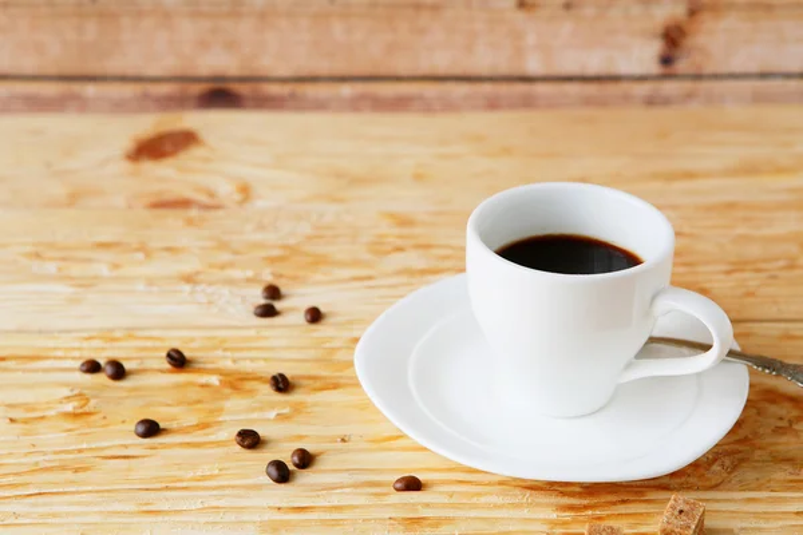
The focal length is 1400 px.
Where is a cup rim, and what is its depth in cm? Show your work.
Position in the image: (574, 276)
Opposite edges: (470, 220), (673, 244)
Apparent size = sqrt((673 - 470)^2 + (244 - 220)^2) = 204 px
Real size: about 7.3 cm
Depth = focal length * real size / apparent size = 1400 * 7.3 / 204 = 50.1 cm
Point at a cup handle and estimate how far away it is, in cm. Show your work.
Position in the image: (701, 314)
Opposite edges: (628, 381), (716, 304)
Apparent size = sqrt((716 - 628)^2 + (381 - 304)^2) = 117 px
Real size: about 4.1 cm
Depth = focal length * real size / apparent size = 1400 * 4.1 / 117 = 49.1 cm
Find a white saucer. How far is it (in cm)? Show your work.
Position in the image: (526, 442)
Opposite edges: (355, 364), (724, 434)
Apparent size = sqrt((724 - 355)^2 + (434 - 364)^2) = 376 px
Real size: about 13.8 cm
Depth = focal length * real size / apparent size = 1400 * 13.8 / 376 = 51.4 cm
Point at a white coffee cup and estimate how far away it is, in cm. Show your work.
Position in the image: (578, 310)
Opposite edges: (471, 217), (699, 372)
Apparent size = sqrt((699 - 471)^2 + (372 - 217)^2) = 276 px
Real size: about 9.9 cm
Depth = focal length * real size / apparent size = 1400 * 9.9 / 276 = 50.2 cm
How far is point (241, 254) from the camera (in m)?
0.66
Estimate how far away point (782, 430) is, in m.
0.52
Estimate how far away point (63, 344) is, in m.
0.59
